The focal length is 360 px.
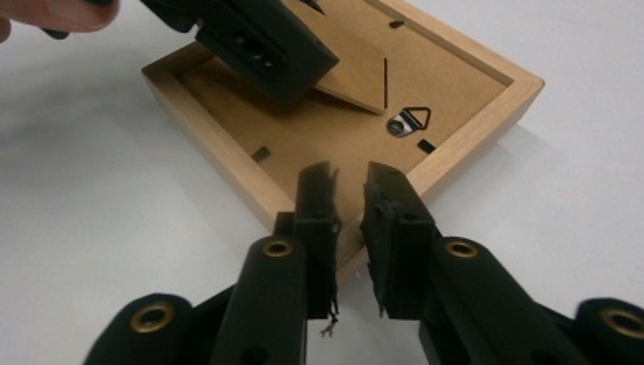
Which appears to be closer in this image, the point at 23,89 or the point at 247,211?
the point at 247,211

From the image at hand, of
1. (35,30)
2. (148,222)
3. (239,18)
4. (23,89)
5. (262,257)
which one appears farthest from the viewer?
(35,30)

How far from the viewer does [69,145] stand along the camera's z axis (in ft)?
0.530

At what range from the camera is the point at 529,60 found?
0.212m

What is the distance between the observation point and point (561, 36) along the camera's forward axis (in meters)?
0.227

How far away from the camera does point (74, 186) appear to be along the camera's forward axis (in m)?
0.149

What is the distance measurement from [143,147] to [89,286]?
0.065 meters

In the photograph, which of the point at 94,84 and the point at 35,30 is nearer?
the point at 94,84

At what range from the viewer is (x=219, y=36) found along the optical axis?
0.328 ft

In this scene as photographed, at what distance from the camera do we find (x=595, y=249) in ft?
0.473

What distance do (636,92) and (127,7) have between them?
12.12 inches

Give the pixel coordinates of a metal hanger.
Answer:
(408, 120)

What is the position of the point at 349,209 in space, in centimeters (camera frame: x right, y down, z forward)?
(0.8, 0.8, 10.5)

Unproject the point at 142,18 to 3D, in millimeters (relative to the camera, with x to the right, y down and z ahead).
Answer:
(-114, -104, 220)

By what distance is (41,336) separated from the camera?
11.6 centimetres

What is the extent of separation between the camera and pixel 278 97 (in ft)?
0.388

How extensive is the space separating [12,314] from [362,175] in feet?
0.422

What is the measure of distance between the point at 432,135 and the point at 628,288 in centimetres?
9.2
